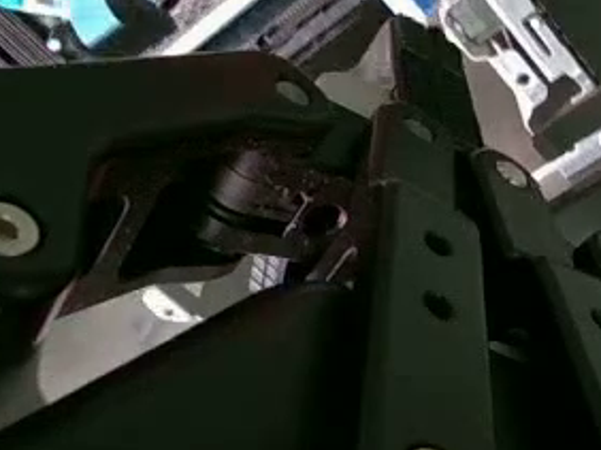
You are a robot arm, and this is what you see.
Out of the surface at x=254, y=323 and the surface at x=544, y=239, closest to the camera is the surface at x=254, y=323.
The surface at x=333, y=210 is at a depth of 11.7 centimeters.
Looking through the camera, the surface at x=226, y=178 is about 11.2 centimeters away.
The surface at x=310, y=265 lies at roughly 11.6 centimeters from the camera.
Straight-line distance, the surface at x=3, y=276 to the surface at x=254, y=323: 2.4 centimeters.
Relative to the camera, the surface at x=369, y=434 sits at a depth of 6.8 centimeters.
